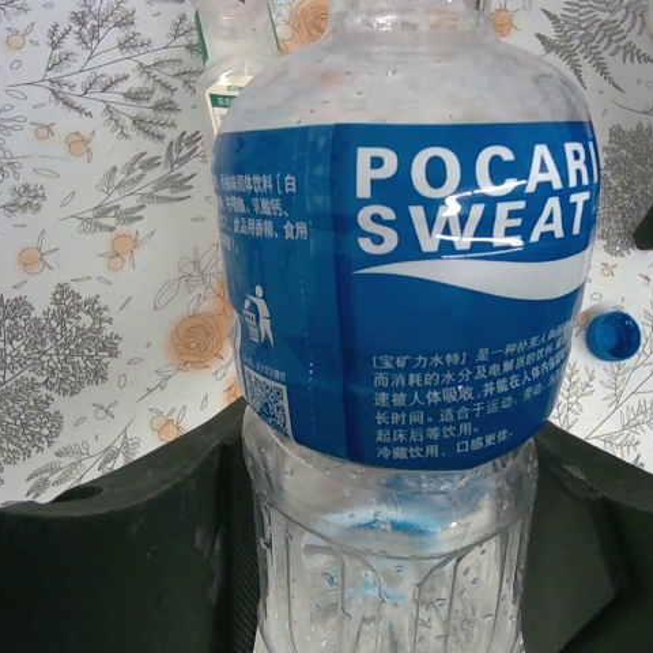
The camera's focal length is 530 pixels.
Prompt: If you pan a magnifier upward starting at the photo's bottom edge, which of the blue label at (400,272) or the white-and-green bottle at (230,56) does it pass over first?
Response: the blue label

Prompt: Suppose the blue label at (400,272) stays put and the white-and-green bottle at (230,56) gets nudged toward it. Seen from the camera, does the white-and-green bottle at (230,56) slide left or right?
Response: right

Prompt: After rotating the image 180 degrees, is the blue label at (400,272) on the left or right of the white-and-green bottle at (230,56)?
Response: left

